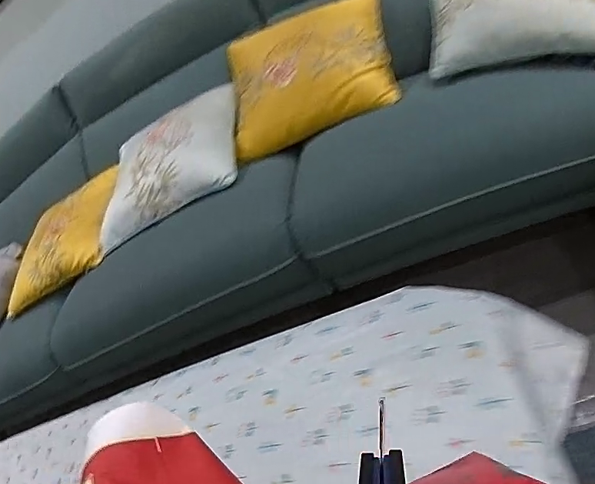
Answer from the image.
Quick one: the spot at pixel (299, 192) or the spot at pixel (238, 358), which is farther out from the camera?
spot at pixel (299, 192)
the spot at pixel (131, 111) vs the spot at pixel (28, 296), which is further away
spot at pixel (131, 111)
Between the spot at pixel (165, 197) and the spot at pixel (90, 191), which is further from where the shot was taken?
spot at pixel (90, 191)
Estimate the distance between the camera and the spot at pixel (154, 329). [inches]
38.4
Please determine how far apart the spot at pixel (238, 358) and the spot at pixel (154, 329) are. [inches]
20.9
